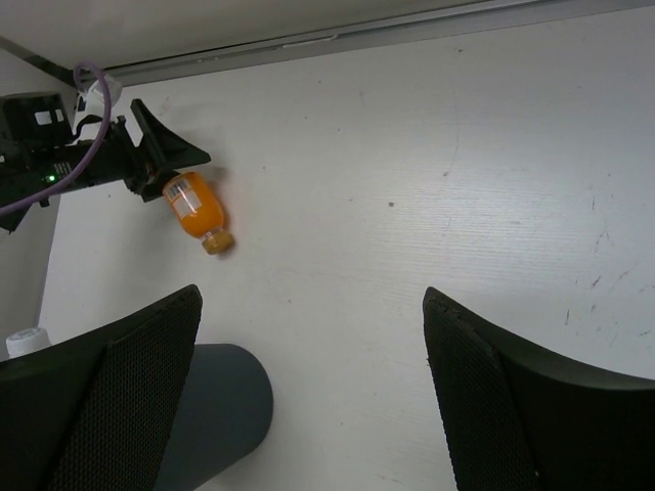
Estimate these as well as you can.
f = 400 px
- How much does the wrist need to advance for the fingertips to be even with the white bottle cap at (26,342)? Round it.
- around 7cm
- Is the white bottle cap at (26,342) on the left or right of the gripper as seen in the photo?
- left
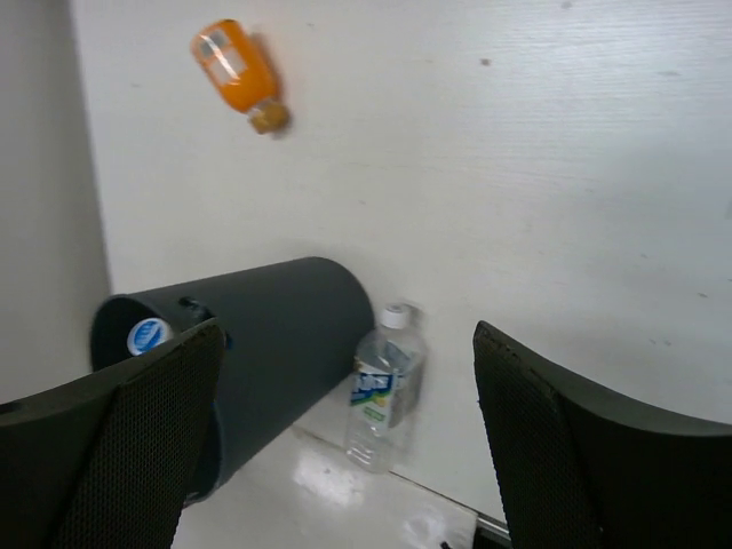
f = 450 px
- How much does the wrist need to advance for the fingertips to be even with the bin at (295,317)? Round it.
- around 16cm
- Is the short orange bottle at (232,62) on the left or right of the gripper as seen in the photo?
- left
